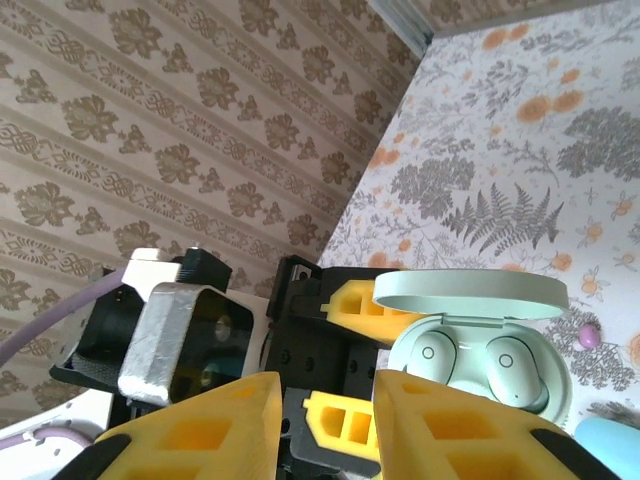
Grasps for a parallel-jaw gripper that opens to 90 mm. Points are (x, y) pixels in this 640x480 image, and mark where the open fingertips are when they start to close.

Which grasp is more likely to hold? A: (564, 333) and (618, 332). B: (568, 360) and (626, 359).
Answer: A

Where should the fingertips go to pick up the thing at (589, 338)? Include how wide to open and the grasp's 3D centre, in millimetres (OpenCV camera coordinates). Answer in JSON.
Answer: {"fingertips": [[569, 334], [613, 337]], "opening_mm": 36, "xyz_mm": [255, 92, 367]}

